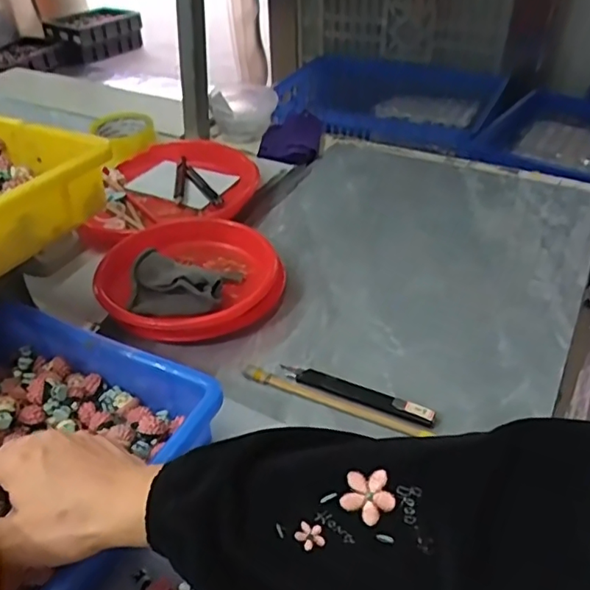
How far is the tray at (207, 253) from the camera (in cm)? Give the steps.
Endpoints: (95, 298), (282, 263)
Actual size ≈ 19.5 cm
Size in the image = √((282 - 95)² + (298 - 263)²) = 190 px
Focal length ≈ 560 px
Depth = focal length · actual size / size in the image = 560 · 19.5 / 190 = 57.5 cm
